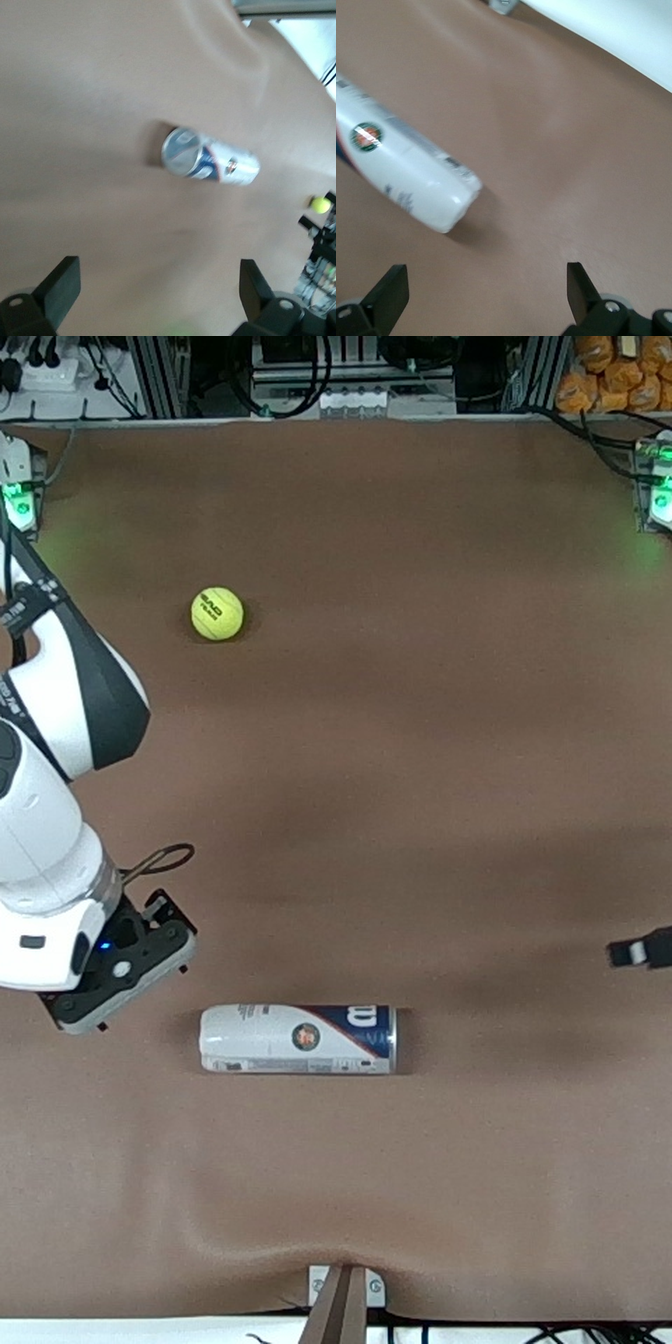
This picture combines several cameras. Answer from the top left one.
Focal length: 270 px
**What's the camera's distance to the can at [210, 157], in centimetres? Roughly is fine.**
42 centimetres.

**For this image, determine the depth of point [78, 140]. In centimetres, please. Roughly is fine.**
34 centimetres.

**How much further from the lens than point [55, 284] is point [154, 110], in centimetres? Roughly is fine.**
28 centimetres.

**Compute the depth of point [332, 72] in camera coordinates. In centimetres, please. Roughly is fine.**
81 centimetres.

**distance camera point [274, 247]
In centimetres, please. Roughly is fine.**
99 centimetres.

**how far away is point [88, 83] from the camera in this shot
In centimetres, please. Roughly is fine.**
33 centimetres.

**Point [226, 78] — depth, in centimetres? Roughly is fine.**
49 centimetres.

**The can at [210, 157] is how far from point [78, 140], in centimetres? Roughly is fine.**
20 centimetres.

